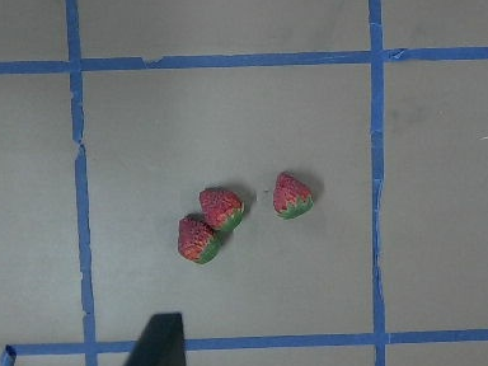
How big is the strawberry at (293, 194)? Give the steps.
Real span ~ 3.1 cm
Opposite edges: (293, 177), (293, 216)
Apparent span = 216 - 177 = 39 px
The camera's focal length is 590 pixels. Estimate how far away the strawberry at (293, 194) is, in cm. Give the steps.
Depth = focal length * real span / apparent span = 590 * 3.1 / 39 = 46.9 cm
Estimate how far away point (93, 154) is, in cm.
48.3
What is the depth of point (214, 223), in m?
0.465
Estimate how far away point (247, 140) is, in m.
0.485
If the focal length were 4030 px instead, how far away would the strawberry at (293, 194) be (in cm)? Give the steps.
Depth = focal length * real span / apparent span = 4030 * 3.1 / 39 = 320.3 cm
